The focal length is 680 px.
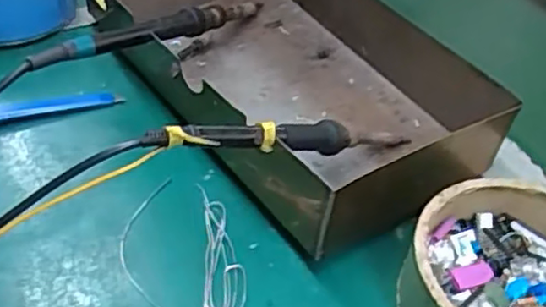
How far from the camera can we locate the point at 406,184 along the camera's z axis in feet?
1.381

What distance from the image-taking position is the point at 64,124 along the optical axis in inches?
19.41

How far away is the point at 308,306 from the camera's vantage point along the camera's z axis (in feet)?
1.307

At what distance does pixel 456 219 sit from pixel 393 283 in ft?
0.178

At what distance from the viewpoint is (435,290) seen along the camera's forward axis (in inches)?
13.99

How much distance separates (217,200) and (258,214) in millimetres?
30

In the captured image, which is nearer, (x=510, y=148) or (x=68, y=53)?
(x=68, y=53)

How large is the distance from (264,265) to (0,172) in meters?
0.190

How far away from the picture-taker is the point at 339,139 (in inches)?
17.38

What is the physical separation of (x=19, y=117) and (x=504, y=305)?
0.344 metres

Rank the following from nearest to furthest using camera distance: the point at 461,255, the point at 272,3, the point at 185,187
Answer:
the point at 461,255 < the point at 185,187 < the point at 272,3

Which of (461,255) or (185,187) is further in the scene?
(185,187)

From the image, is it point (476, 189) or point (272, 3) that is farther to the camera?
point (272, 3)

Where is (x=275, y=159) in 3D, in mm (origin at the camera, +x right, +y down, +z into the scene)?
(2, 4, 463)

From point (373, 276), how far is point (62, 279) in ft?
0.605

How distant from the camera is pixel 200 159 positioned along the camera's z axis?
471 mm

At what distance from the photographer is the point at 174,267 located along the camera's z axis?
40.8 centimetres

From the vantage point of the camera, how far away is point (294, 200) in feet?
1.484

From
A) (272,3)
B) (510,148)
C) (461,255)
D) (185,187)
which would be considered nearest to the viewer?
(461,255)

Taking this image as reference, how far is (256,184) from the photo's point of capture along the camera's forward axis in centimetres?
45.6

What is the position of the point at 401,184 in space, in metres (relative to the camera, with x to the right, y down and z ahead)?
(0.078, 0.019, 0.417)

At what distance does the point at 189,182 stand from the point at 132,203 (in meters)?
0.043

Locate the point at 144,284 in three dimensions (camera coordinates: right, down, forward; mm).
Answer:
(-76, 77, 399)
